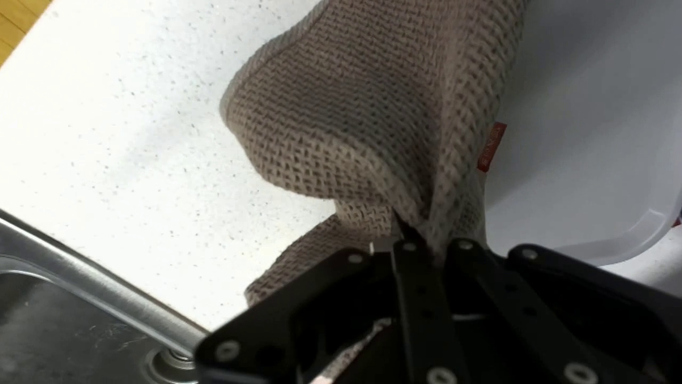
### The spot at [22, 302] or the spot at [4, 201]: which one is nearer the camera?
The spot at [4, 201].

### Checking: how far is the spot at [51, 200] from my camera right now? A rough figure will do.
32 cm.

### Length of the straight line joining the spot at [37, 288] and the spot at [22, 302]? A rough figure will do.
3 cm.

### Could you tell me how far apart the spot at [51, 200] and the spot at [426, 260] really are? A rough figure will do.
34 cm.

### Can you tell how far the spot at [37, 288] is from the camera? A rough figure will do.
51 cm.

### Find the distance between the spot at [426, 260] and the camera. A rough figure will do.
11 cm.

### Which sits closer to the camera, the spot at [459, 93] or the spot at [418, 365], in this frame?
The spot at [418, 365].

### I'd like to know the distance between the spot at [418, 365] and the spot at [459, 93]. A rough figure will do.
9 cm.

